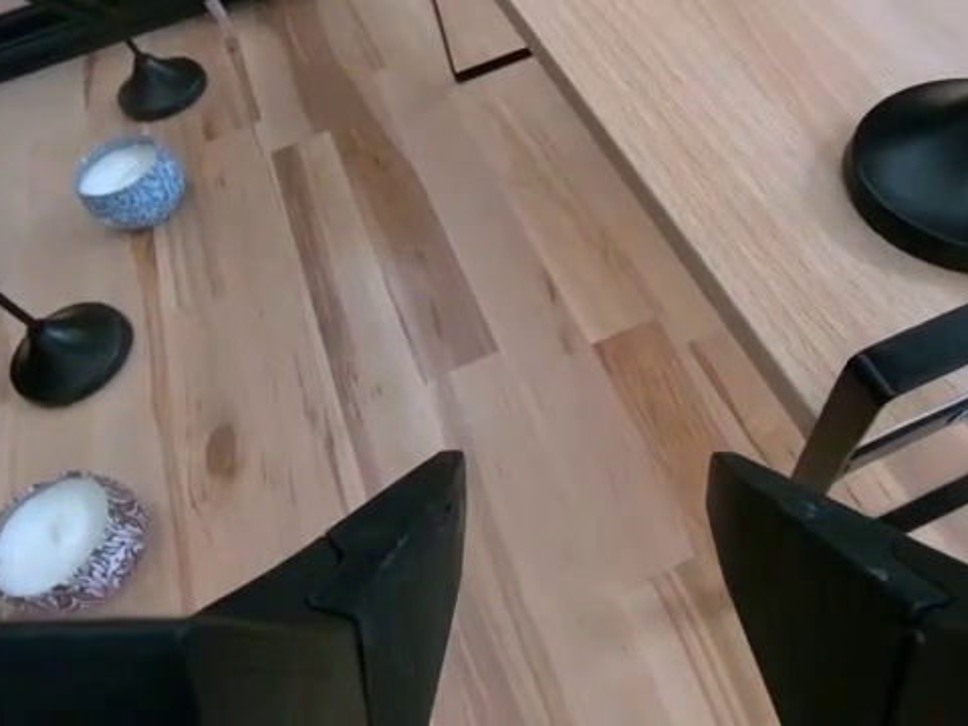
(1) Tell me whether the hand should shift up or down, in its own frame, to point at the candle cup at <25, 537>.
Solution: Shift down.
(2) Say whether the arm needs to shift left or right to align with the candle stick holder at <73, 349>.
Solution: left
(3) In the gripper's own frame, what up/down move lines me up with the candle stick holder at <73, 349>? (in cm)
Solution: Move 6.6 cm down.
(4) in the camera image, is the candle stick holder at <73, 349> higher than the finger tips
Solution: Yes.
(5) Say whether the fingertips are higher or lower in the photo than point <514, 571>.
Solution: In the photo, the fingertips appear higher than point <514, 571>.
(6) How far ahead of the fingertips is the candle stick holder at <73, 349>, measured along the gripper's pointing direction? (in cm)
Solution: 25.0 cm forward.
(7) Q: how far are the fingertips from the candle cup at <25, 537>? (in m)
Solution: The candle cup at <25, 537> is 0.309 m away.
